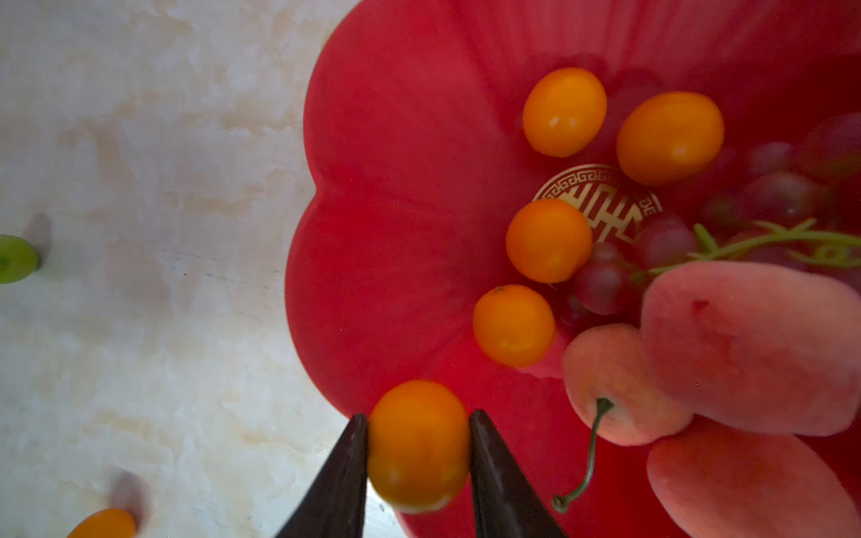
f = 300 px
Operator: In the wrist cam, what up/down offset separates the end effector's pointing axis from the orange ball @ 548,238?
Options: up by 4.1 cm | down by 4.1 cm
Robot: up by 4.1 cm
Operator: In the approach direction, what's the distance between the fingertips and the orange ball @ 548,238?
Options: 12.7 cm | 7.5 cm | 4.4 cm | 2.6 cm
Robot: 4.4 cm
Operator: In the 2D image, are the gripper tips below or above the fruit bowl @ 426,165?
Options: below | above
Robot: below
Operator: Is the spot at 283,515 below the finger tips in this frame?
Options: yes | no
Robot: yes
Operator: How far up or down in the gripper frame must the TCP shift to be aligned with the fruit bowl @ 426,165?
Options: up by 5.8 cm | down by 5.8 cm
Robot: up by 5.8 cm
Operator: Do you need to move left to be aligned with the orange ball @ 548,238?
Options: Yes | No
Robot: No
